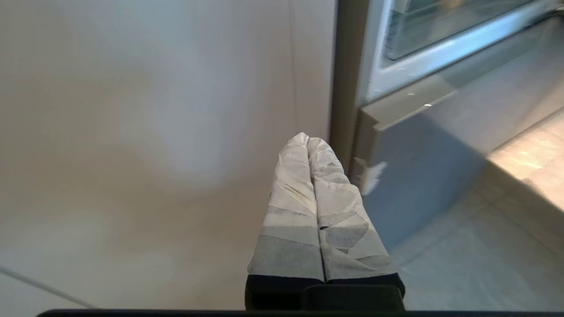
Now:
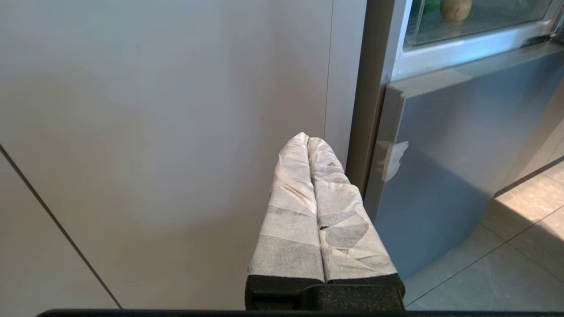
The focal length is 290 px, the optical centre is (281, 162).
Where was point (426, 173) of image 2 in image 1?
[408, 176]
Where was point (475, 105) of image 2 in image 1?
[461, 111]
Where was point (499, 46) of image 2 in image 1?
[496, 34]
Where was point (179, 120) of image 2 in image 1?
[138, 188]
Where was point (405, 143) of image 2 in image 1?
[382, 163]
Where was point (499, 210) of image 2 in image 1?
[489, 170]
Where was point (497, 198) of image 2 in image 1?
[489, 157]
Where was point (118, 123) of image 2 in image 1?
[73, 208]
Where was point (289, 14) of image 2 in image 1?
[240, 67]
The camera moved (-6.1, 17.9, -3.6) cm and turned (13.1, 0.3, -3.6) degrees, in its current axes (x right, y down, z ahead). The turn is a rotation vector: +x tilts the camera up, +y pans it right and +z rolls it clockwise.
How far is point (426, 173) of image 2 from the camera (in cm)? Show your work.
Same point in image 1: (408, 176)
Lens distortion: small
Corrected for the turn = (408, 176) rotated by (-13.1, -0.3, 3.6) degrees = (408, 253)
Parallax in y = 253 - 173 = 80 px
Pixels from centre = 253 - 162 = 91 px
Depth = (focal length * move down - pixels from centre * move ahead) / parallax = (290 * 17.9 - 91 * (-3.6)) / 80 = (5191 - (-327.6)) / 80 = 5518.6 / 80 = 69.0 cm
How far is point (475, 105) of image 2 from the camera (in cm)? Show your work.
Same point in image 1: (461, 111)
Lens distortion: small
Corrected for the turn = (461, 111) rotated by (-13.1, -0.3, 3.6) degrees = (458, 189)
Parallax in y = 189 - 105 = 84 px
Pixels from centre = 189 - 162 = 27 px
Depth = (focal length * move down - pixels from centre * move ahead) / parallax = (290 * 17.9 - 27 * (-3.6)) / 84 = (5191 - (-97.2)) / 84 = 5288.2 / 84 = 63.0 cm
